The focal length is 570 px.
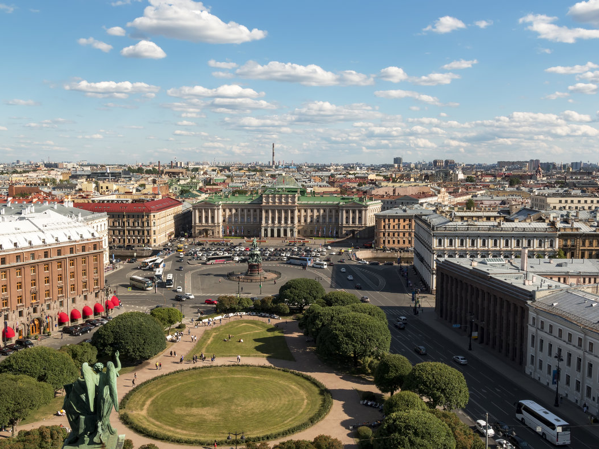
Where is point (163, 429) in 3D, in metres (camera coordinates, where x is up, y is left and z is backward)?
(-21.37, 14.10, -59.67)

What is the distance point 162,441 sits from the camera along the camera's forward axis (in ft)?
188

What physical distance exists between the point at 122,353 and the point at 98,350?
3.25 m

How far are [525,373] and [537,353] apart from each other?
396 cm

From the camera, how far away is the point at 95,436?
120 ft

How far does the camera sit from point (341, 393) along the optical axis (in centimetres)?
6923

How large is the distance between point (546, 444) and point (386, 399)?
1749 centimetres

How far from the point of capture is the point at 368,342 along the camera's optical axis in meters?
74.5

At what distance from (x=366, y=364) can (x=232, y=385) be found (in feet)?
59.5

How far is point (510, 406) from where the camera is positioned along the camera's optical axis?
215 ft

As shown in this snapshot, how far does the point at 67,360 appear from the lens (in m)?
68.2

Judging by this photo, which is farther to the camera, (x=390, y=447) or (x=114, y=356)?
(x=114, y=356)

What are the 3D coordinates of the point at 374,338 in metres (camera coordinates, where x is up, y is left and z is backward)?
(-15.02, -9.90, -75.08)

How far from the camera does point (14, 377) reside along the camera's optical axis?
201ft

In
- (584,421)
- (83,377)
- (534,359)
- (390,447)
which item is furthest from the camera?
(534,359)

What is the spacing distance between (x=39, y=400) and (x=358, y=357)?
38759 millimetres

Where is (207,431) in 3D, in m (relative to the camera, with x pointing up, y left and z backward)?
(-21.45, 9.54, -59.34)

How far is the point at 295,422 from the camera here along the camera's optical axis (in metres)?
61.4

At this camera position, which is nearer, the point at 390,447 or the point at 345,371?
the point at 390,447

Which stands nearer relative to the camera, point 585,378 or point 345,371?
point 585,378

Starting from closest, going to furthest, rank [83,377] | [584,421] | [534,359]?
1. [83,377]
2. [584,421]
3. [534,359]

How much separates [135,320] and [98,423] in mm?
43009

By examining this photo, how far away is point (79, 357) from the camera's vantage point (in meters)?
72.3
